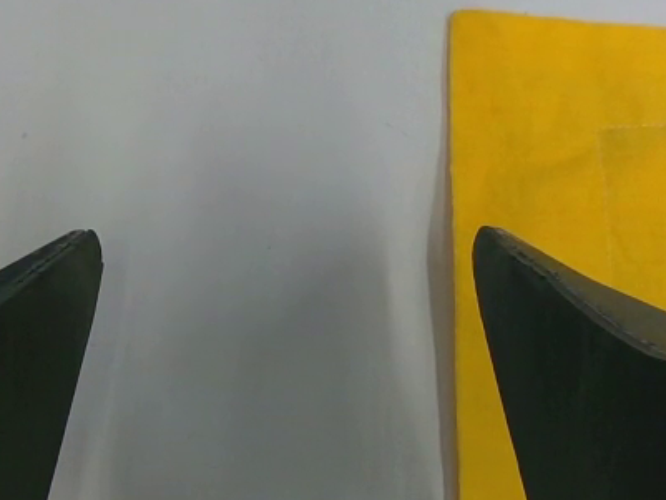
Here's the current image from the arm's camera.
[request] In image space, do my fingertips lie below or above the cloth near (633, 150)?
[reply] Below
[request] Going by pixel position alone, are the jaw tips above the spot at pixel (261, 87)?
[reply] No
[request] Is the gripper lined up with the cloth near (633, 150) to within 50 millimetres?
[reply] No
